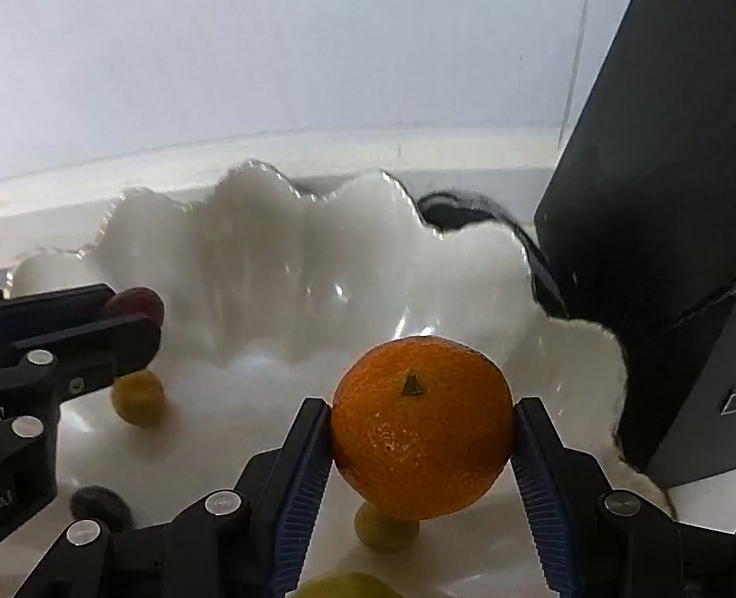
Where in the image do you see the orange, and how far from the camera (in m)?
[422, 426], 0.099 m

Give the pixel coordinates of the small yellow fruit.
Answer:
(383, 525)

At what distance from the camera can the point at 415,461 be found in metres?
0.098

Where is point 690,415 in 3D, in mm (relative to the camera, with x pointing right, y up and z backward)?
(108, -41, -137)

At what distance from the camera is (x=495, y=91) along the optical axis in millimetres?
245

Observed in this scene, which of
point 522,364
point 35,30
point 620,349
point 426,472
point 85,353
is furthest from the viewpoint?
point 35,30

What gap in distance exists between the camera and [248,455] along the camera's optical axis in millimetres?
201

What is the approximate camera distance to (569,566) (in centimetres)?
6.1

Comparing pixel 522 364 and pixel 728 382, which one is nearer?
pixel 728 382

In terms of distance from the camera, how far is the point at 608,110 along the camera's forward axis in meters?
0.160

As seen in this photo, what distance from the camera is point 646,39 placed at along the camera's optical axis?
0.124 metres

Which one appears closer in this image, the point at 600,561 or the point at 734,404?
the point at 600,561

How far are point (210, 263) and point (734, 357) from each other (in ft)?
0.721

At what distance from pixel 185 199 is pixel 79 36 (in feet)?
0.387

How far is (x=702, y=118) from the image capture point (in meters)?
0.102

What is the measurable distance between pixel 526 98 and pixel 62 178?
0.294 metres

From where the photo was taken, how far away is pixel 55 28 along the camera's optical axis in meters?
0.198

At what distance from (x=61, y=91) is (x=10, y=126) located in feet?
0.176

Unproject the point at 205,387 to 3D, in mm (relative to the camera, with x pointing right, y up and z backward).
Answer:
(-77, -42, -221)
